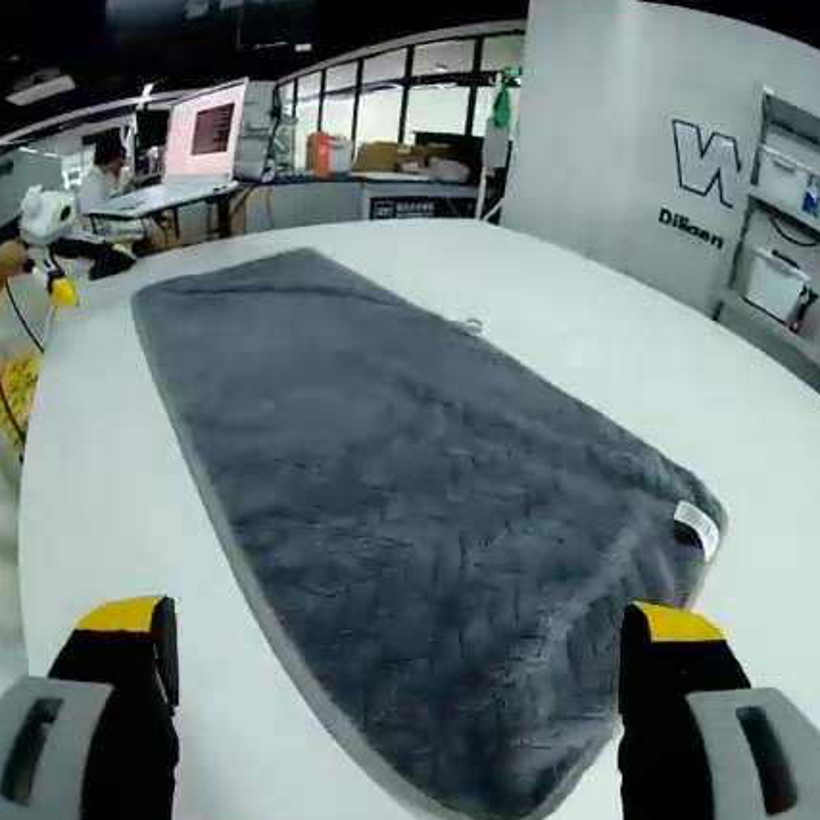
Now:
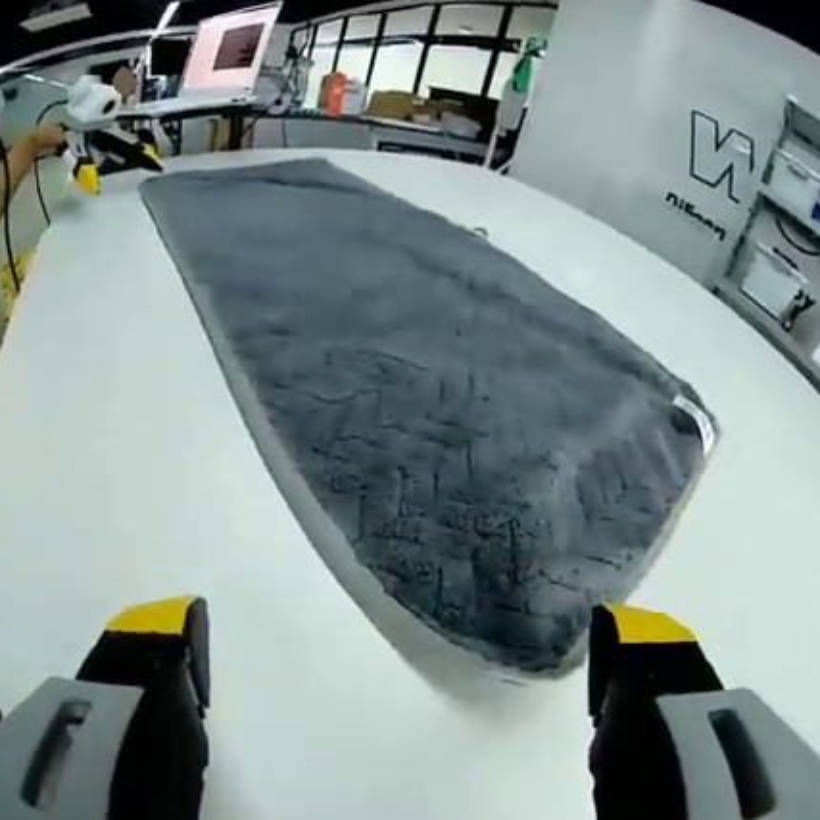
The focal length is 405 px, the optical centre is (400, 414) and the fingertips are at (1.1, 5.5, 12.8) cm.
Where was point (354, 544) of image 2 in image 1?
[359, 732]
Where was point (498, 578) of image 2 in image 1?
[486, 749]
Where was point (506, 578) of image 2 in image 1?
[492, 749]
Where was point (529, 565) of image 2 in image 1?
[512, 738]
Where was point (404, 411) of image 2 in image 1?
[400, 597]
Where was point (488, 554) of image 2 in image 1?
[477, 730]
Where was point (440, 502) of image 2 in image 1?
[435, 687]
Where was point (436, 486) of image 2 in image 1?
[431, 672]
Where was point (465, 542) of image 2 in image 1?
[457, 723]
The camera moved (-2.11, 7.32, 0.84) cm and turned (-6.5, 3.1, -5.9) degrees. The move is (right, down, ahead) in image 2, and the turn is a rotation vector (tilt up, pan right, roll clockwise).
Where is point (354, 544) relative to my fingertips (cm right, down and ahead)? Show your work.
In image 1: (359, 732)
Lens distortion: too large to triangulate
Estimated depth ≈ 14.3 cm
Right of the camera ≈ -1.7 cm
Down from the camera ≈ 4.8 cm
From the fingertips = (right, down, depth) - fingertips = (-1.7, 4.8, 14.3) - (1.1, 5.5, 12.8) = (-2.8, -0.7, 1.5) cm
Would the fingertips close on that exact spot? no
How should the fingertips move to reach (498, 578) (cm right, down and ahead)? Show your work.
In image 1: (486, 749)
Lens distortion: too large to triangulate
Estimated depth ≈ 13.7 cm
Right of the camera ≈ 3.6 cm
Down from the camera ≈ 6.0 cm
From the fingertips = (right, down, depth) - fingertips = (3.6, 6.0, 13.7) - (1.1, 5.5, 12.8) = (2.5, 0.5, 0.9) cm
Would the fingertips close on that exact spot? maybe
